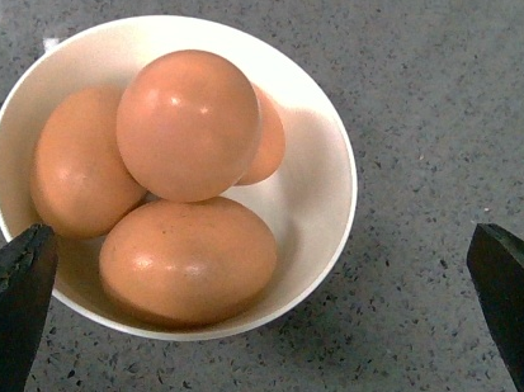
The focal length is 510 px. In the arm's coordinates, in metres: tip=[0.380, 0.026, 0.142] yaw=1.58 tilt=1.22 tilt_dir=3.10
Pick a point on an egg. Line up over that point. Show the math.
Egg: pixel (182, 264)
Going straight down, the gripper lands at: (212, 319)
Error right in the picture ~ -0.010 m
Error up in the picture ~ 0.013 m
Picture right, in the arm's axes = (cos(yaw), sin(yaw)) = (cos(1.58), sin(1.58)) = (-0.009, 1.000)
Picture up, in the arm's axes = (-sin(yaw), cos(yaw)) = (-1.000, -0.009)
Move = error right * picture right + error up * picture up = -0.010 * (-0.009, 1.000) + 0.013 * (-1.000, -0.009) = (-0.013, -0.010) m
Goal = tip + move = (0.380, 0.026) + (-0.013, -0.010) = (0.367, 0.016) m
Distance to move = sqrt((-0.013)**2 + (-0.010)**2) = 0.016 m
Lined up before the move (within 0.02 m)? 0.016 < 0.02, so yes
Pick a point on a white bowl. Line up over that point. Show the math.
White bowl: pixel (306, 202)
Going straight down, the gripper lands at: (212, 319)
Error right in the picture ~ 0.035 m
Error up in the picture ~ 0.048 m
Picture right, in the arm's axes = (cos(yaw), sin(yaw)) = (cos(1.58), sin(1.58)) = (-0.009, 1.000)
Picture up, in the arm's axes = (-sin(yaw), cos(yaw)) = (-1.000, -0.009)
Move = error right * picture right + error up * picture up = 0.035 * (-0.009, 1.000) + 0.048 * (-1.000, -0.009) = (-0.048, 0.035) m
Goal = tip + move = (0.380, 0.026) + (-0.048, 0.035) = (0.332, 0.061) m
Distance to move = sqrt((-0.048)**2 + 0.035**2) = 0.059 m
Lined up before the move (within 0.02 m)? 0.059 >= 0.02, so no
